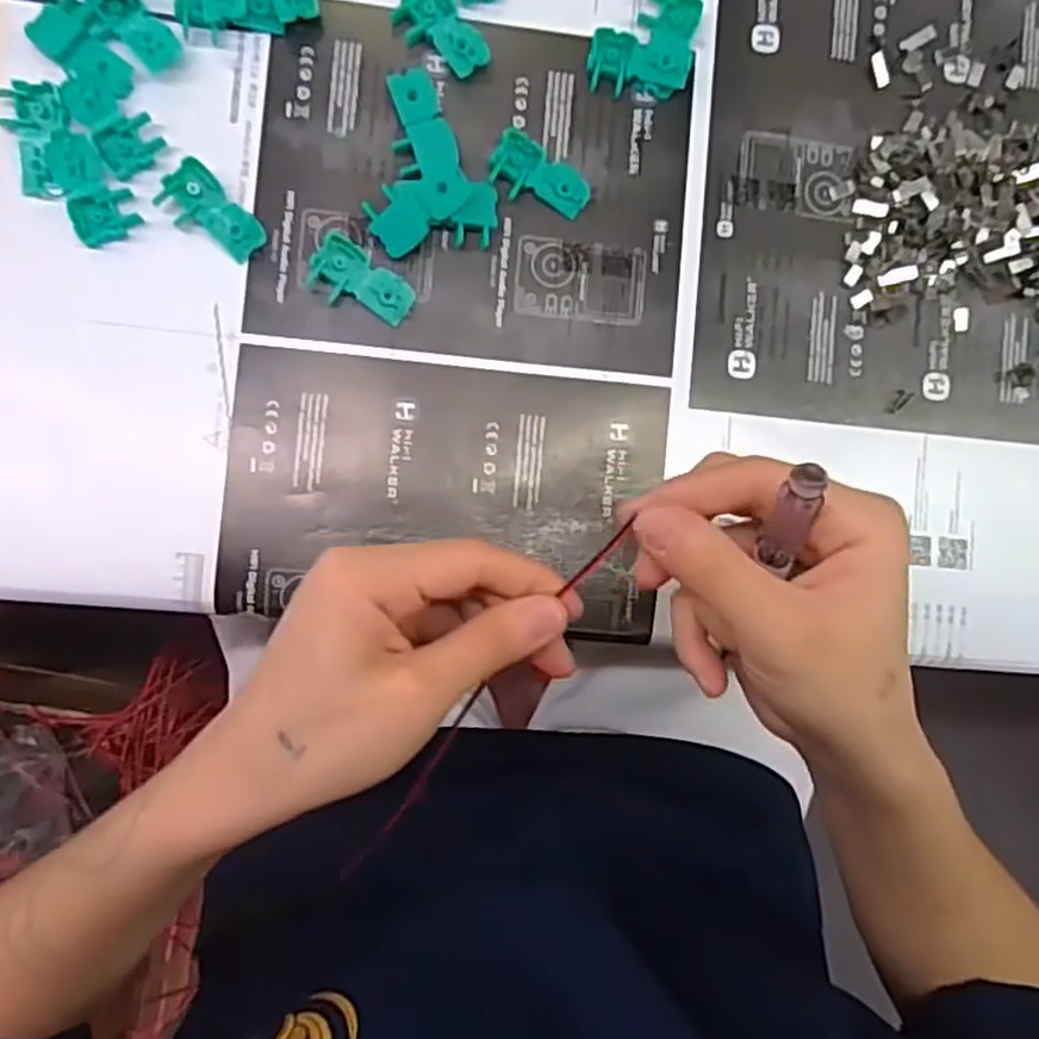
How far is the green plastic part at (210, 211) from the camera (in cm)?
32.4
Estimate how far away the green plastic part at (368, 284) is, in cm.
33.1
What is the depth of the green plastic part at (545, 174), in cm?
33.8
